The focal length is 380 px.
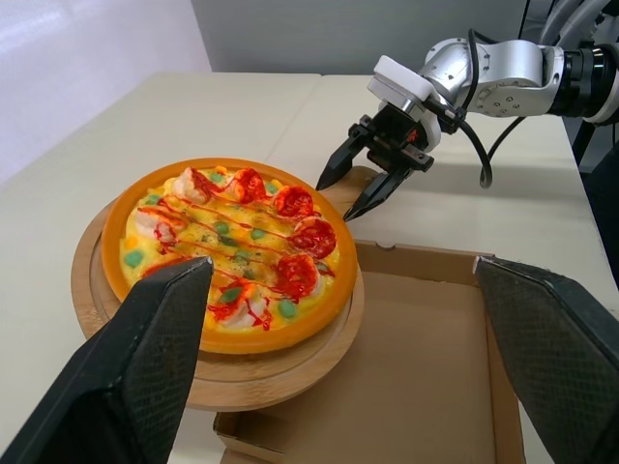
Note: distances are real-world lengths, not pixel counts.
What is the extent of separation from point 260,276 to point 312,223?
0.056 metres

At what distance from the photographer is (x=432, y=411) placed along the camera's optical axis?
0.886ft

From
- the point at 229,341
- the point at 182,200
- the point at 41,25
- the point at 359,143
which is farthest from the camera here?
the point at 41,25

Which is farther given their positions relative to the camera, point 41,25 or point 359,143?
point 41,25

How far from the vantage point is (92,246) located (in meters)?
0.244

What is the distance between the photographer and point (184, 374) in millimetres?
80

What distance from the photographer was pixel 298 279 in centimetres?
22.8

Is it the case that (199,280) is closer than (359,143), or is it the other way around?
(199,280)

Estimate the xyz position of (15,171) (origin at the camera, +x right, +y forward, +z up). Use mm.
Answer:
(-520, 654, 102)

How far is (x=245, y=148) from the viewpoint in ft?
1.860

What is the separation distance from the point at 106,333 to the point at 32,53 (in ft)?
2.701

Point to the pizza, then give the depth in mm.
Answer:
(227, 246), 240 mm

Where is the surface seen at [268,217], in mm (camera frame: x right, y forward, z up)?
(-31, 264, 9)

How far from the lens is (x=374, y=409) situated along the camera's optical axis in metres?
0.275

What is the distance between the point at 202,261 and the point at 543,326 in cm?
7.7

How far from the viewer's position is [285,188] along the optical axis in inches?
11.20

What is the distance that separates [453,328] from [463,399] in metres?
0.059

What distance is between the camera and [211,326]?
0.201 m
